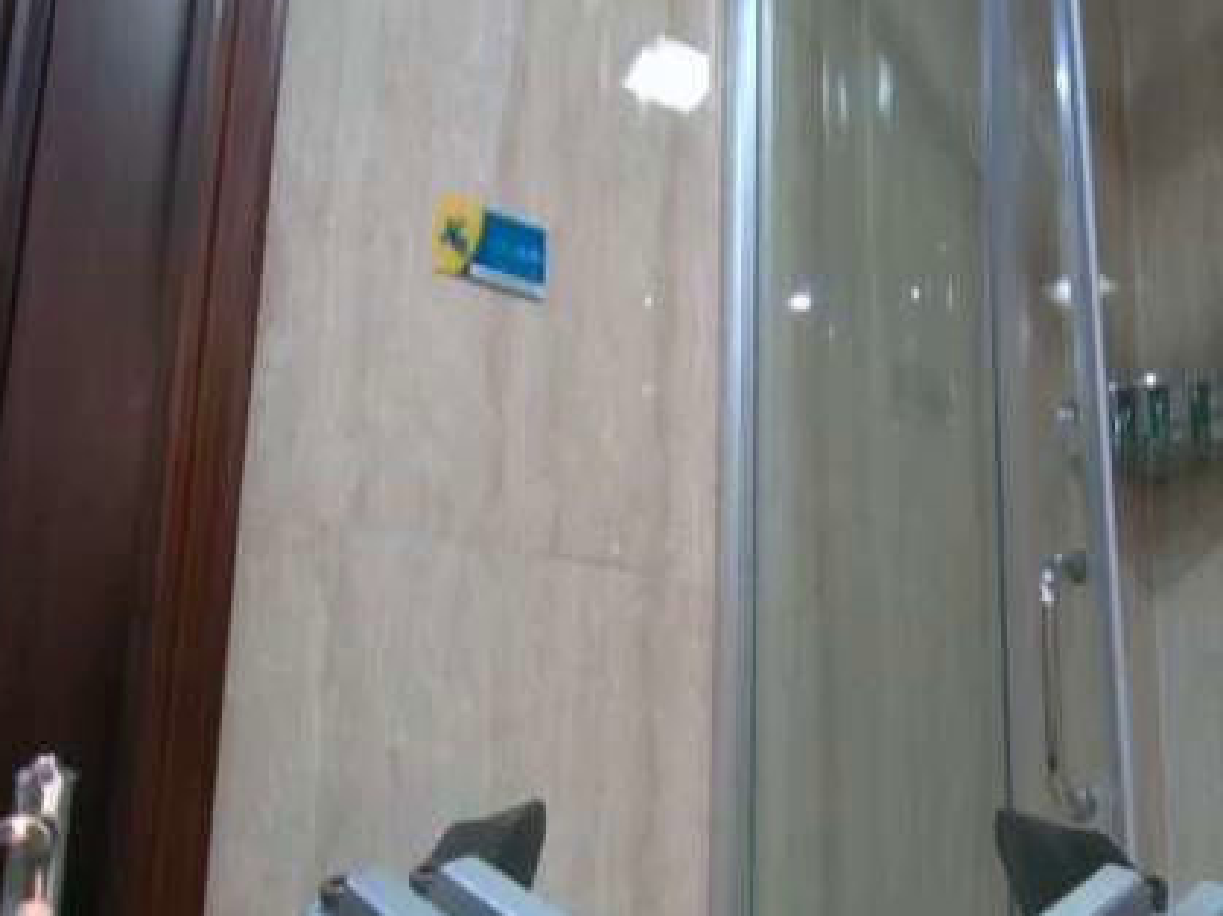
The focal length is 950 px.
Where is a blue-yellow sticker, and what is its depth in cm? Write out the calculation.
Position in the image: (488, 246)
Opposite edges: (435, 230), (545, 260)
Apparent span = √((545 − 435)² + (260 − 230)²) = 114 px
Physical span ≈ 11.7 cm
Depth = focal length × physical span ÷ apparent span = 950 × 11.7 ÷ 114 = 97.5 cm
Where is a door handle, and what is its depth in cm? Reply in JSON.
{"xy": [33, 835], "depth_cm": 79.3}
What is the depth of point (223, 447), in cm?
82.4
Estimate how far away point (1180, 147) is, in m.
1.65
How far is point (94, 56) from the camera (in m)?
0.91
